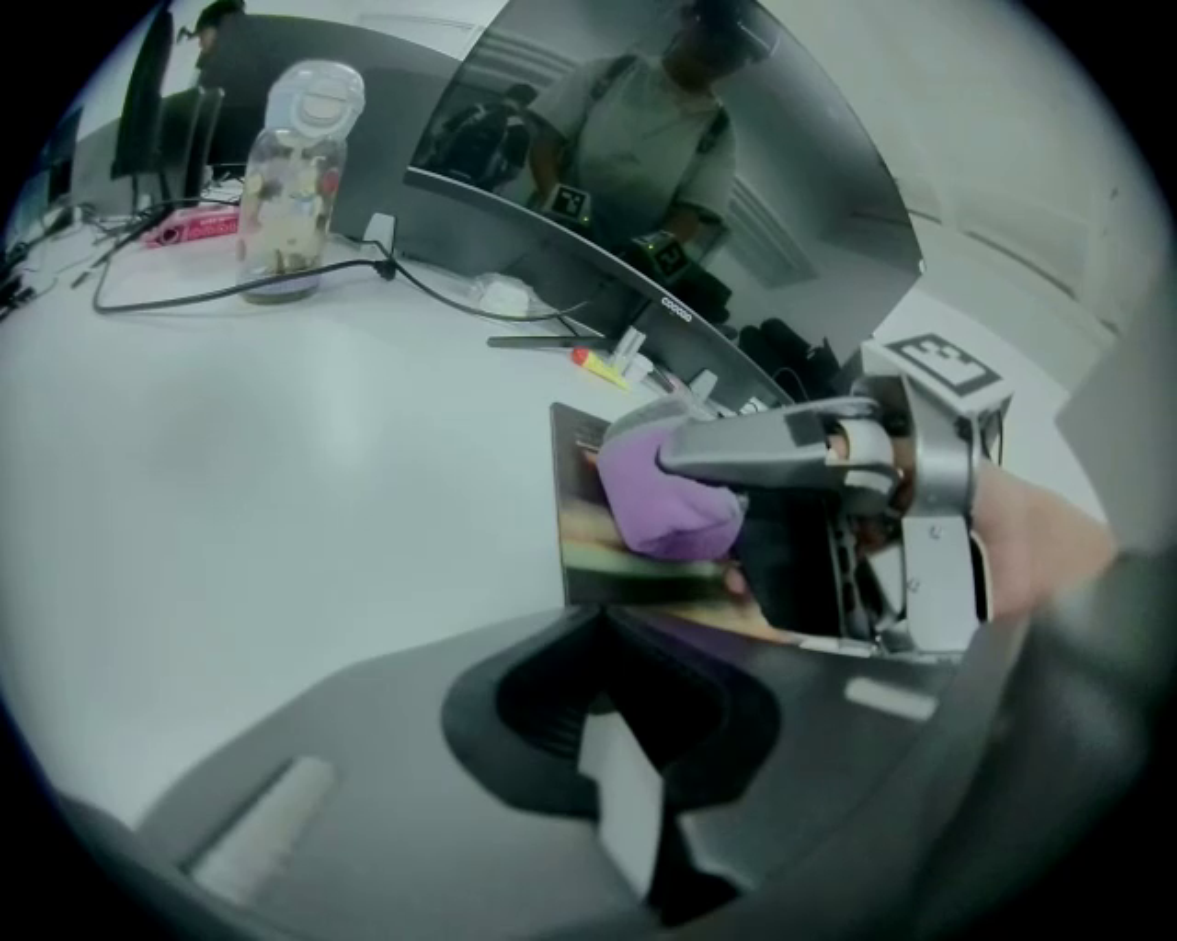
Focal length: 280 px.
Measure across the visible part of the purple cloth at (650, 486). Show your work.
Actual size ≈ 9.0 cm
Opposite edges: (608, 441), (715, 557)
Apparent size = √((715 - 608)² + (557 - 441)²) = 158 px
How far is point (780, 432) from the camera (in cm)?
10.5
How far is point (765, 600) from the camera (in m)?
0.13
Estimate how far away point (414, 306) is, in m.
0.22
